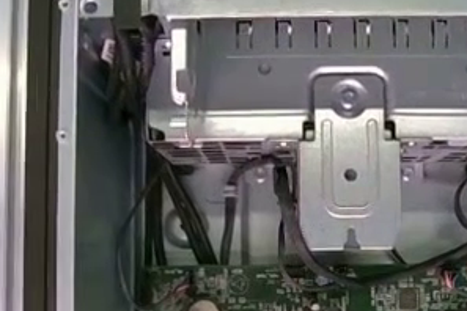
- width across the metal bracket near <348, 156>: 1.9 inches
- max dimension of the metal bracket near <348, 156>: 3.4 inches
